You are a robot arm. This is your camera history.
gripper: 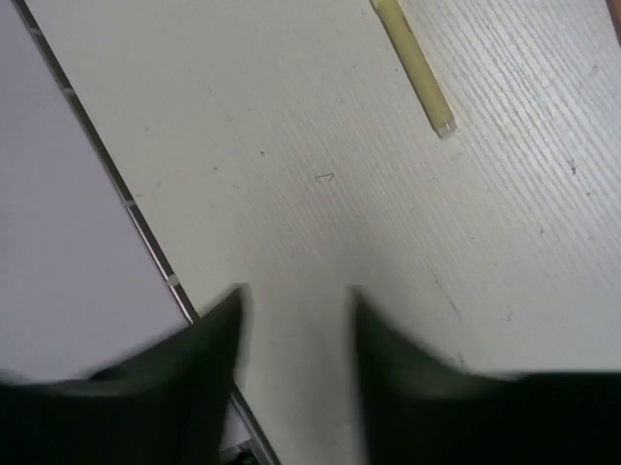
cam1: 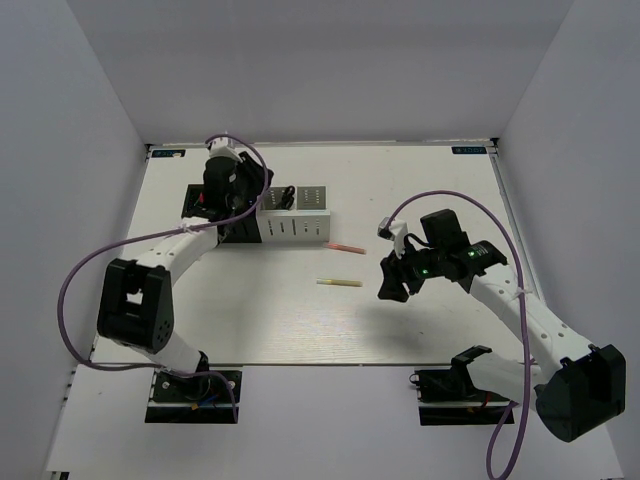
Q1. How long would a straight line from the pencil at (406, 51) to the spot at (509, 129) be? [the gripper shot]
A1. roughly 7.0 centimeters

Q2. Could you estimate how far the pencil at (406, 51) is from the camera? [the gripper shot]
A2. It's roughly 24.7 centimeters from the lens.

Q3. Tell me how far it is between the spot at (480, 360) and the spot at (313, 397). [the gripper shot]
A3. That's roughly 10.9 centimeters.

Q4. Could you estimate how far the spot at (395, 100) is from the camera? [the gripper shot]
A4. Its depth is about 25.6 centimeters.

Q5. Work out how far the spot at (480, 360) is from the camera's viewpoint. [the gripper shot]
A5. The spot at (480, 360) sits about 25.4 centimeters away.

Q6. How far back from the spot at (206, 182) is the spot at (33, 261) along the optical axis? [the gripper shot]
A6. Close to 5.4 centimeters.

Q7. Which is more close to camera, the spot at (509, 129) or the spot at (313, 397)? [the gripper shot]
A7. The spot at (509, 129) sits closer.

